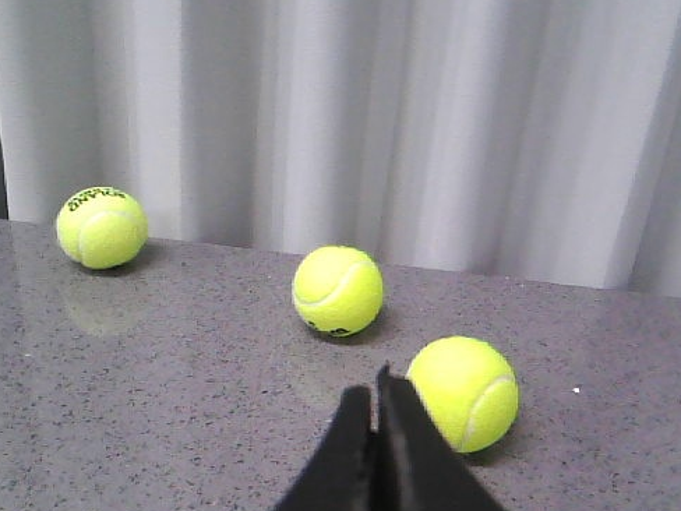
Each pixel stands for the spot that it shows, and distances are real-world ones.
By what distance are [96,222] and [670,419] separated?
44.0cm

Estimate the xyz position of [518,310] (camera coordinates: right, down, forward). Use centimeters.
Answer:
(15.1, 4.7, 57.9)

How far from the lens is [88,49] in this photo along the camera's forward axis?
2.048ft

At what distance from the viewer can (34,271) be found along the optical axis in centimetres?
57.0

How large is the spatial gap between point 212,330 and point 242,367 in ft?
0.171

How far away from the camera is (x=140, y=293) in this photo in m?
0.551

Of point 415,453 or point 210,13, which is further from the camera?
point 210,13

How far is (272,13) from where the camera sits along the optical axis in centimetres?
59.3

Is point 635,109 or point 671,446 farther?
point 635,109

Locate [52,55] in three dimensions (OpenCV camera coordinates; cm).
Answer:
(-25.0, -17.4, 61.0)

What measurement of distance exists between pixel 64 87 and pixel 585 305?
50.2 cm

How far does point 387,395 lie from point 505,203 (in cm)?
56.8

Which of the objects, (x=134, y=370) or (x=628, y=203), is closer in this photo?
(x=134, y=370)

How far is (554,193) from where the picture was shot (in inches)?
25.18

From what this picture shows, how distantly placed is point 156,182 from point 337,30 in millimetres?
216

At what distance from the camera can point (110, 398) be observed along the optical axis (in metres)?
0.432

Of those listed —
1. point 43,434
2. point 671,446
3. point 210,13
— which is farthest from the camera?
point 210,13

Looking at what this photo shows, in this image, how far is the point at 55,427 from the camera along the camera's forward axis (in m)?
0.405

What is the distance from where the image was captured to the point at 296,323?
0.528 meters

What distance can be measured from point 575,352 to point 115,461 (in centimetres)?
33.7

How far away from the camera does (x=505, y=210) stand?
25.78 inches

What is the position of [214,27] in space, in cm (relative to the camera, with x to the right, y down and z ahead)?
(-10.6, -19.1, 58.0)

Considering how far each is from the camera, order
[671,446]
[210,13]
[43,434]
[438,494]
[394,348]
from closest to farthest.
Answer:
[438,494], [43,434], [671,446], [394,348], [210,13]
